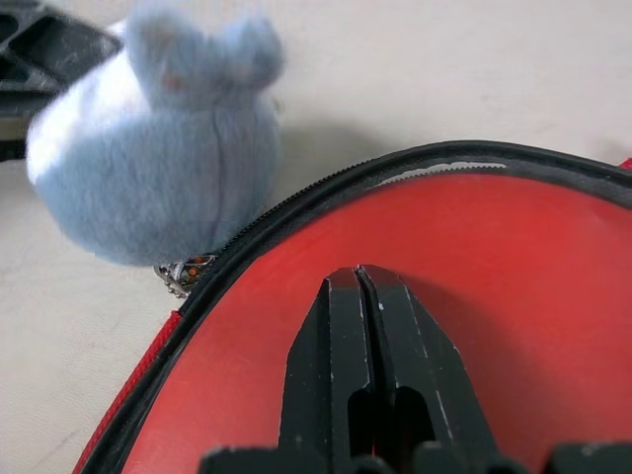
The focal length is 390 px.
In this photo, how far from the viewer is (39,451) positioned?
4.71 inches

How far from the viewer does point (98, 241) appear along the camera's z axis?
0.347 feet

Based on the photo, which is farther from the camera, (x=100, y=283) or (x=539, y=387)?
(x=100, y=283)

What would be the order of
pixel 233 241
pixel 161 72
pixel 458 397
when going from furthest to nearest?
pixel 233 241 → pixel 161 72 → pixel 458 397

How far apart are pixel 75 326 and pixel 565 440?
153 millimetres

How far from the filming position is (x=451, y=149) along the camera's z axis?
0.413ft

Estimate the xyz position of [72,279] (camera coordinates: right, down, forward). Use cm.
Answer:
(-9.4, 1.7, 15.2)

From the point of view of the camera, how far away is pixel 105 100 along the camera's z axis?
9.7cm

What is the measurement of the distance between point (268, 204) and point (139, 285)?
5.6 centimetres

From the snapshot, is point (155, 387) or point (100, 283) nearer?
point (155, 387)

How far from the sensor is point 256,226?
0.118 metres

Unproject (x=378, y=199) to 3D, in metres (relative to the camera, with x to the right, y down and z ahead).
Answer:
(0.020, -0.011, 0.119)

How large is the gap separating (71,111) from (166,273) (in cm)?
5.5

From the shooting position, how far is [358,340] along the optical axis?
69mm

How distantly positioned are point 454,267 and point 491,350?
0.078ft

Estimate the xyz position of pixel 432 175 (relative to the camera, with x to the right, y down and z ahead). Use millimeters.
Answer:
(38, -19, 121)

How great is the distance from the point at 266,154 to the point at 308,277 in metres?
0.037

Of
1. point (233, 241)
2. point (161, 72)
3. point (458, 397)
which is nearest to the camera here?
point (458, 397)

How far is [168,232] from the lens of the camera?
107 mm

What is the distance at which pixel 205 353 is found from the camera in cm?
10.4

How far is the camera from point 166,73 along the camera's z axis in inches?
3.43

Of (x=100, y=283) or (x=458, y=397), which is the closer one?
(x=458, y=397)

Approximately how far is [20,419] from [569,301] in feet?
0.554
